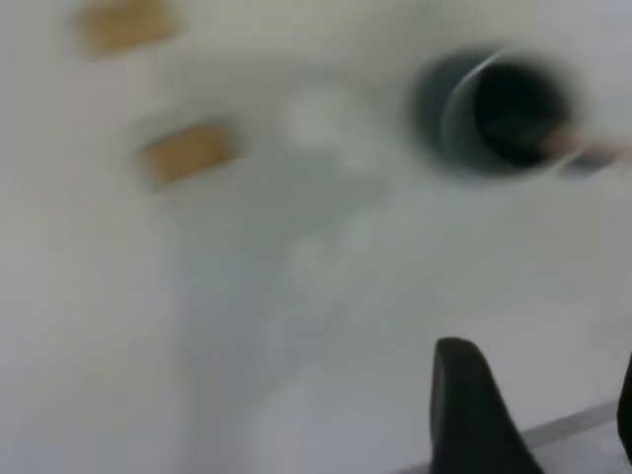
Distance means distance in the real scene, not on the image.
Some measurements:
**Question:** Point (x=433, y=245) and point (x=450, y=44): distance? No need to be exact.
**Answer:** 145 mm

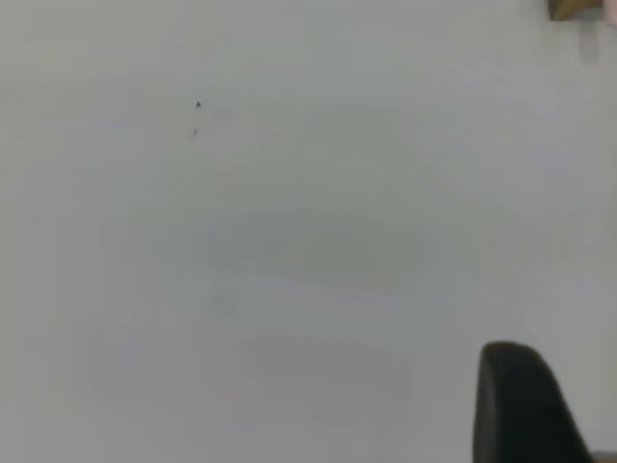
**Question:** Point (x=613, y=245) and point (x=11, y=82): distance? No need to be exact.
**Answer:** 390 mm

